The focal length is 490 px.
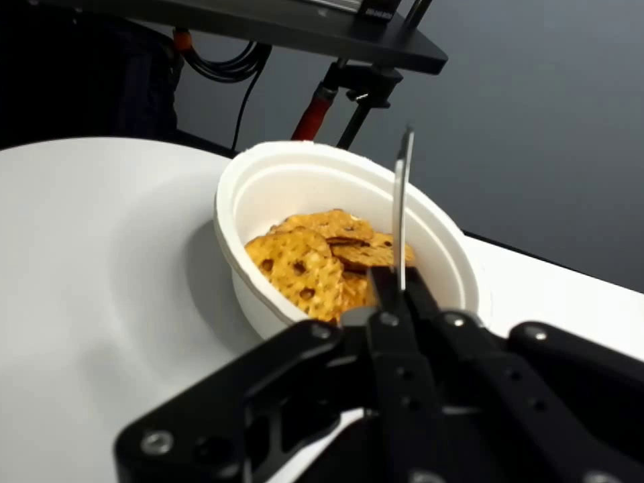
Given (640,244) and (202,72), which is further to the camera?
(640,244)

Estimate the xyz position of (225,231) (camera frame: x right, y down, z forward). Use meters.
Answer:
(-0.043, -0.005, 0.215)

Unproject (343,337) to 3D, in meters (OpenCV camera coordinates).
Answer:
(0.005, 0.024, 0.126)

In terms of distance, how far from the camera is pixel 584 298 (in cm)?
42.9

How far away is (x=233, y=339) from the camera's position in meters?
0.251

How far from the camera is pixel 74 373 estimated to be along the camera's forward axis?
206mm

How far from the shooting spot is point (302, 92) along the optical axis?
4.989 feet

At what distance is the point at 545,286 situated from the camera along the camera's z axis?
0.415 m

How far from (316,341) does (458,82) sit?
155.0cm

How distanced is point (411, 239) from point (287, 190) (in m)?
0.079

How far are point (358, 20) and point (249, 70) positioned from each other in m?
0.417

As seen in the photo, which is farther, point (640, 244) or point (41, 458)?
point (640, 244)

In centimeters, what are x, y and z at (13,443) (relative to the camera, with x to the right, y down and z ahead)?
(-11.6, 7.6, 18.0)

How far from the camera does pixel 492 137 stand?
5.330 ft

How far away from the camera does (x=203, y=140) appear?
1.632 m

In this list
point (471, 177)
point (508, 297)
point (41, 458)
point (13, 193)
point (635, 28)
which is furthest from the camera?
point (471, 177)

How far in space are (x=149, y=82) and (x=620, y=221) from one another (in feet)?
5.280

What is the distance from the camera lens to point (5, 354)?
0.199 metres

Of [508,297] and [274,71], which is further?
[274,71]

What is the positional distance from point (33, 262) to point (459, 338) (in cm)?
20.6

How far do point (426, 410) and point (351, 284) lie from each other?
172mm

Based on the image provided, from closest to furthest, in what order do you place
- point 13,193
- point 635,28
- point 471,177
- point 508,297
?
point 13,193
point 508,297
point 635,28
point 471,177

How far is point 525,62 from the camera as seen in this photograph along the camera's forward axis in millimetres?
1464
